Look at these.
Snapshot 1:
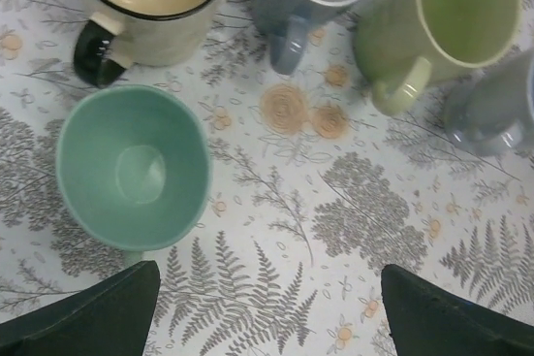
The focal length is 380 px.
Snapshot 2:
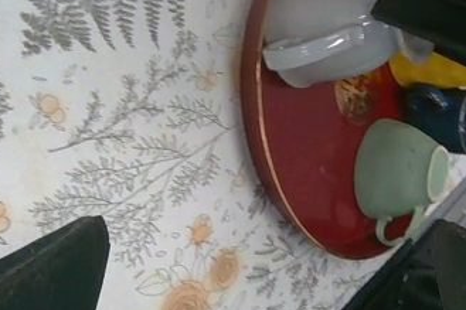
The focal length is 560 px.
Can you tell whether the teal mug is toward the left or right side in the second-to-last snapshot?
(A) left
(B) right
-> (A) left
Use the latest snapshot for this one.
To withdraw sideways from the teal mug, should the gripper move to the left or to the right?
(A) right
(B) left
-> (B) left
